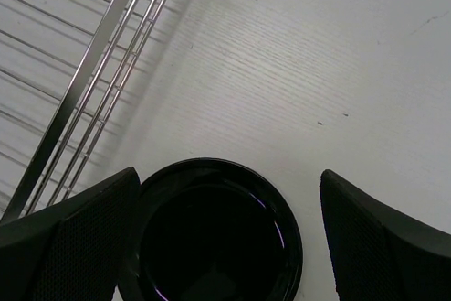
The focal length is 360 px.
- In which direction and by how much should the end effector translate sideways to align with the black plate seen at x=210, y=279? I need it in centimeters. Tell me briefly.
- About 2.0 centimeters left, I think.
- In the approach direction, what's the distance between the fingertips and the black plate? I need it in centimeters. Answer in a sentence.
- That'd be 1.0 centimeters.
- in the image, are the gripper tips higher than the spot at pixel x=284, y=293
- Yes.
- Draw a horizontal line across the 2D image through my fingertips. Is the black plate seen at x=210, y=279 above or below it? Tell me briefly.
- The black plate seen at x=210, y=279 appears below the fingertips in the 2D image.
